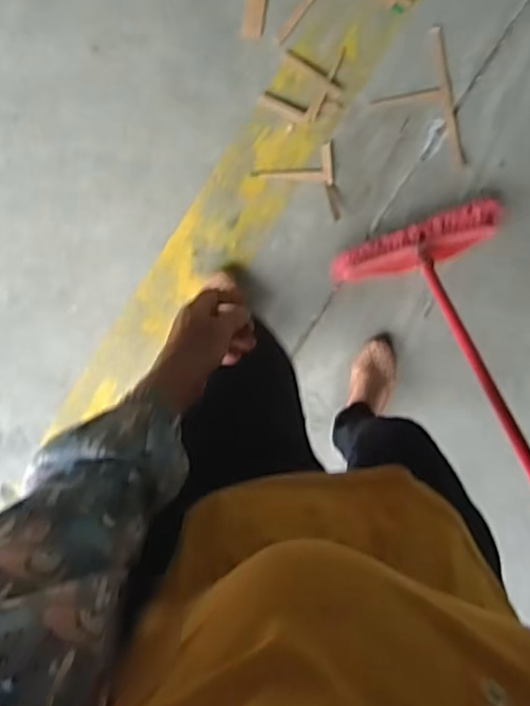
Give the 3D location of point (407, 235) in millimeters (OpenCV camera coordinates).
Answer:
(275, -230, 1150)

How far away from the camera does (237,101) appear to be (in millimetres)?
1166

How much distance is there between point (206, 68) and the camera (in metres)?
1.154

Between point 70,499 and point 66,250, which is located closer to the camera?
point 70,499

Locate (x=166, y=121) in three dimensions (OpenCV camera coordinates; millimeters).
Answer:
(-184, -449, 1185)

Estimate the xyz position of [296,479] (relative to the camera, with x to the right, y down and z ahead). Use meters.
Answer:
(0.028, 0.092, 0.491)

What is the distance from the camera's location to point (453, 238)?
44.66 inches

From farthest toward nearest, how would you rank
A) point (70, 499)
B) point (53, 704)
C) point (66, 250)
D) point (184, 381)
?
point (66, 250)
point (184, 381)
point (70, 499)
point (53, 704)

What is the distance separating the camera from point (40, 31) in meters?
1.170

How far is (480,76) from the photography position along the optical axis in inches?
43.30

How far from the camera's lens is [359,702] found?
0.803 feet

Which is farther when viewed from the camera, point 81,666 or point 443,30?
point 443,30

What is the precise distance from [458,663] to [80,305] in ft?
3.740

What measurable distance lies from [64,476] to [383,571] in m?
0.264

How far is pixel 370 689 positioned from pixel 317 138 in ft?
3.479

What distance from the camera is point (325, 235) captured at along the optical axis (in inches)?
47.19

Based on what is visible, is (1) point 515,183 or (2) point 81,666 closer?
(2) point 81,666

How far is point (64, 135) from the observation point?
1.221 metres

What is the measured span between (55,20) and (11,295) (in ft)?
1.743

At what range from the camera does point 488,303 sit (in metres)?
1.222

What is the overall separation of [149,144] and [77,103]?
0.153 meters

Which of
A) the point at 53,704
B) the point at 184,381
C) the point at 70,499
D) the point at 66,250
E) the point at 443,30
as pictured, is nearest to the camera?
the point at 53,704

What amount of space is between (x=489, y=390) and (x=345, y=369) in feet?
1.279
